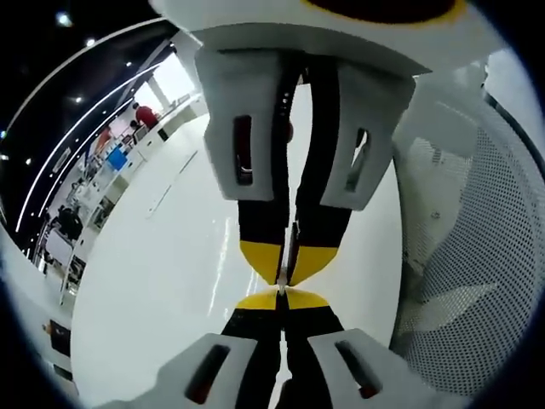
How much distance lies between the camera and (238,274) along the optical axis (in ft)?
0.75

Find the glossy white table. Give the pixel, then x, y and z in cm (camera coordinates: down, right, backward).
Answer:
(153,280), at (15.1, -24.6, -27.4)

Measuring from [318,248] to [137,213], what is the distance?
643 mm

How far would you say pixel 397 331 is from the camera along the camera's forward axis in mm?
122

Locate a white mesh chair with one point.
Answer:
(476, 256)

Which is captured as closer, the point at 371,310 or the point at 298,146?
the point at 371,310

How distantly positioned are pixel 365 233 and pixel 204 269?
238 millimetres

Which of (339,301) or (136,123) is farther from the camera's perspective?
(136,123)

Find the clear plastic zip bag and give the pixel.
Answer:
(292, 241)

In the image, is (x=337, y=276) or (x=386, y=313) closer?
(x=386, y=313)

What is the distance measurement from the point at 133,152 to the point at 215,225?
2.50 meters

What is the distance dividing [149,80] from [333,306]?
21.928ft

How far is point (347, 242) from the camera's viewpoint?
0.20 meters

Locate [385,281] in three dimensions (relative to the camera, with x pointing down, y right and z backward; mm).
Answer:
(84, 119, -159)

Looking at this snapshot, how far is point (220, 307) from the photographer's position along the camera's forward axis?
0.21m

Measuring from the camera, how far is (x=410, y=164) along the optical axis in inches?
8.94

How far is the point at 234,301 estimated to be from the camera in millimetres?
206

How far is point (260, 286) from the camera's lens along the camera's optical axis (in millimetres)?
209

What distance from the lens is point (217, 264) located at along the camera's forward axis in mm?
252

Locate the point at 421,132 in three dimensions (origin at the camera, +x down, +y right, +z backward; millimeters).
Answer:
(-116, 230, -200)
